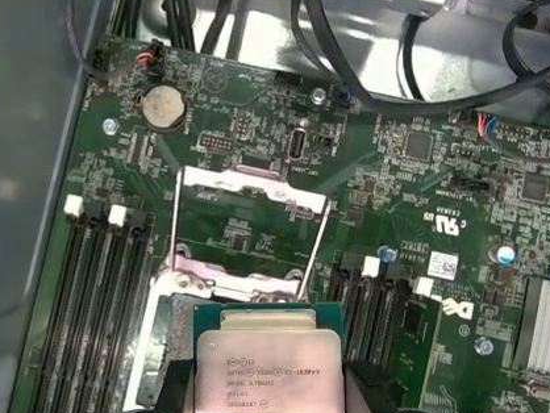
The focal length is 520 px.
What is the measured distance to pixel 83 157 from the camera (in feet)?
0.802

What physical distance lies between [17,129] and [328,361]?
0.141 meters

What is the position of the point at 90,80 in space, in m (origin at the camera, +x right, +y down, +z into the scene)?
(-0.090, -0.061, 0.246)

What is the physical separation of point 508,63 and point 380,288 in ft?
0.393

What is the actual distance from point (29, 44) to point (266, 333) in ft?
0.444

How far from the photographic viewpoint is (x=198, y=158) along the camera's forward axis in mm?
247

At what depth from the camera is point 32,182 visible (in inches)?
8.51

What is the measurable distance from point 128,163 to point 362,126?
11.3 centimetres

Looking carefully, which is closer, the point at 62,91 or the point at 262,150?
the point at 62,91

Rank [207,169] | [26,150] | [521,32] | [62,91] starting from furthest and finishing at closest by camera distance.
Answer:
[521,32]
[207,169]
[62,91]
[26,150]

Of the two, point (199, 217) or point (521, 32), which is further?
point (521, 32)

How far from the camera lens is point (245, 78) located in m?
0.249

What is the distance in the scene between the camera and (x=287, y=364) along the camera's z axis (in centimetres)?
15.6

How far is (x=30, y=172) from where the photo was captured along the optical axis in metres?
0.213

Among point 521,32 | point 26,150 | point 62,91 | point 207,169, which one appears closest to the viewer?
point 26,150

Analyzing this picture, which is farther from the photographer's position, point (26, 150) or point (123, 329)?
point (123, 329)

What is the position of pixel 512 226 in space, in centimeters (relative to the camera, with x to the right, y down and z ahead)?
(11.2, 0.9, 25.5)

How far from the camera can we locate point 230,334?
15.6 centimetres

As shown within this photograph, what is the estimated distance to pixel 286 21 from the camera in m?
0.264

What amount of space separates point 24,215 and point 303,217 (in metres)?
0.125

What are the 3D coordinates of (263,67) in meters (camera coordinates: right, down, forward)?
(-0.005, -0.066, 0.247)

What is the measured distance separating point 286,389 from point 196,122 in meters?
0.138

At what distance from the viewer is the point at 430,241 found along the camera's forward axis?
0.829 ft
